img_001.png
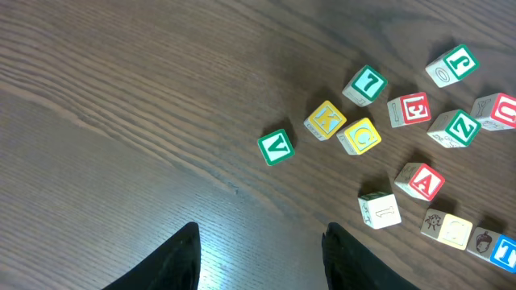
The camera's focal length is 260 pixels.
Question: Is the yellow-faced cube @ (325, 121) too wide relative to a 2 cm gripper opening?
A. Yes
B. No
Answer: A

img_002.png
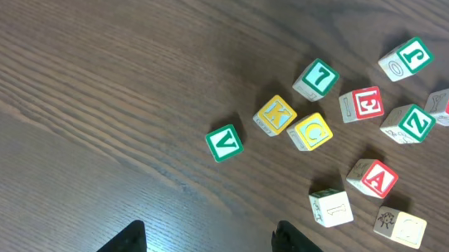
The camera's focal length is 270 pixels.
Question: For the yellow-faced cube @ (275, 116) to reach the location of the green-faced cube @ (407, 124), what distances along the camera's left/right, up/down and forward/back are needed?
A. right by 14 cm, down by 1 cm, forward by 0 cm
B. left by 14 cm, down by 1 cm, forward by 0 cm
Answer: A

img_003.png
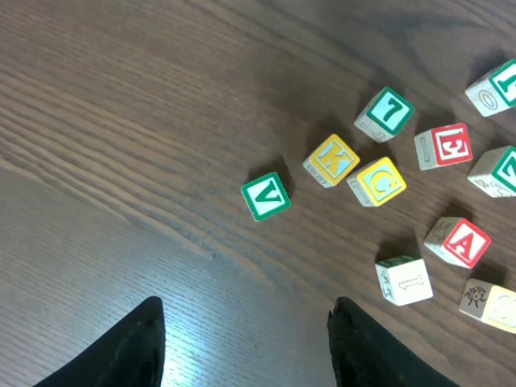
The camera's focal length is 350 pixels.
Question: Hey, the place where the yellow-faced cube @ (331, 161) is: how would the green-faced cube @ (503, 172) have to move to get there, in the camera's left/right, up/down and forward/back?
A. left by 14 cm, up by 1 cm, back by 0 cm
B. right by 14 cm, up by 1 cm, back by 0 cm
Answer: A

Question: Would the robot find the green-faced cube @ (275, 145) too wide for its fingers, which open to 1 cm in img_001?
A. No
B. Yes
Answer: B

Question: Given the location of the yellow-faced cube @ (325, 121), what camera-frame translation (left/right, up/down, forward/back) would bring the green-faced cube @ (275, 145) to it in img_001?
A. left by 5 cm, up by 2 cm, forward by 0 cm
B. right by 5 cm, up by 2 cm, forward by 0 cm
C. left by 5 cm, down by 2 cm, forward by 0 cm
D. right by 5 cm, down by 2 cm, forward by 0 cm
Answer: B

